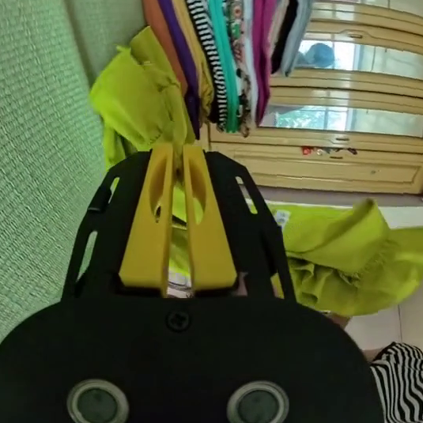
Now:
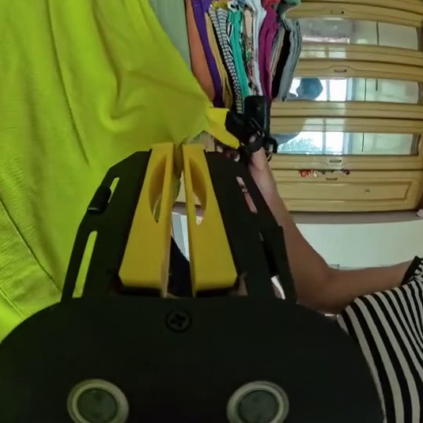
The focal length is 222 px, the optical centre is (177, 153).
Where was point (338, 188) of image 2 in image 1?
[343, 167]
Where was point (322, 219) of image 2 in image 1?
[322, 198]
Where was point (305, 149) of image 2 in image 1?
[308, 123]
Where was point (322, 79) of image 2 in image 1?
[330, 44]
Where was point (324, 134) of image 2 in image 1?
[327, 108]
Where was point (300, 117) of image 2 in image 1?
[301, 87]
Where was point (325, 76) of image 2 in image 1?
[333, 40]
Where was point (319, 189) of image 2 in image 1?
[322, 167]
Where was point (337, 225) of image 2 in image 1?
[337, 205]
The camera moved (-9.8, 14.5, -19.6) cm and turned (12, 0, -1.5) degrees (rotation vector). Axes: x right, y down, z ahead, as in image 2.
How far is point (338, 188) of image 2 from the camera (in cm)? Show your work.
Same point in image 1: (343, 167)
Lens distortion: too large to triangulate
Depth by eye ≈ 161.7 cm
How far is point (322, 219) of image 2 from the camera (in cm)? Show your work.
Same point in image 1: (322, 198)
Lens distortion: too large to triangulate
Depth by eye ≈ 171.8 cm
